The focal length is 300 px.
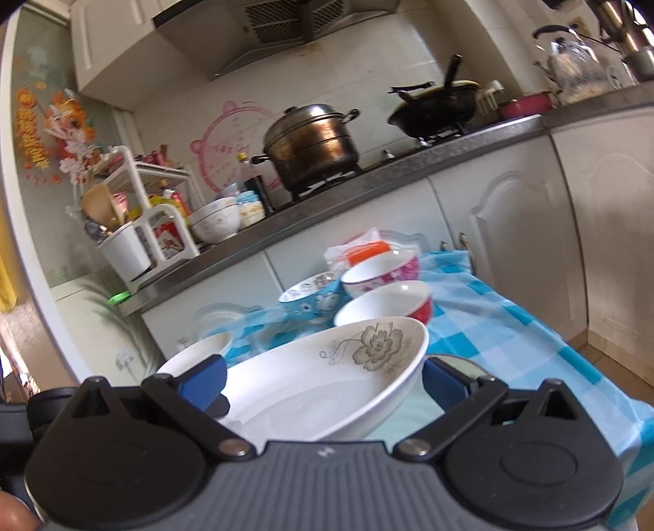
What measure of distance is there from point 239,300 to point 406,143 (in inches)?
33.31

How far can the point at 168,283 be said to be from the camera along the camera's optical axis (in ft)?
2.174

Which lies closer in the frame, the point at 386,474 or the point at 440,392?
the point at 386,474

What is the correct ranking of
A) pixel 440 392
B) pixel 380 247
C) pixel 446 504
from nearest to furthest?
pixel 446 504
pixel 440 392
pixel 380 247

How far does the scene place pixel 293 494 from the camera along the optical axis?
4.3 cm

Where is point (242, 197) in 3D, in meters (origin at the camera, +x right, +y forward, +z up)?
(-0.220, 0.762, 0.234)

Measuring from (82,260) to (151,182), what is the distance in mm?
302

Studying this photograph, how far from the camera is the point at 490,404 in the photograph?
0.069 meters

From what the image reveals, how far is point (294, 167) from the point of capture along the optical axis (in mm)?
771

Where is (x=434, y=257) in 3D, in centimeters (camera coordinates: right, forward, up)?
(19.0, 50.9, 4.9)

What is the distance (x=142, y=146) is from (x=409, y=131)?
1087 millimetres

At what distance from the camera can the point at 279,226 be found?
2.065 ft

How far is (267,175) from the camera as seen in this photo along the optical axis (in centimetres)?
103.9

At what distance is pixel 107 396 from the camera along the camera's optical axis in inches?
2.58

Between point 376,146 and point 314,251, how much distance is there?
0.642m

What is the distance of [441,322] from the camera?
340 mm

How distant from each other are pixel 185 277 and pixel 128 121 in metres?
0.931

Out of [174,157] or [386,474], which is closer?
[386,474]

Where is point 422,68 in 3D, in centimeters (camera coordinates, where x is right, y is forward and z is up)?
(39.5, 96.5, 88.5)

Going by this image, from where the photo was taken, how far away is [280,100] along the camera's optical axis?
1017mm

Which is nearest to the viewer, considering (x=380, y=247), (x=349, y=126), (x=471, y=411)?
(x=471, y=411)

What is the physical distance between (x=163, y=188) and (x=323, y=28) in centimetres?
87.4

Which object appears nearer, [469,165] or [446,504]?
[446,504]
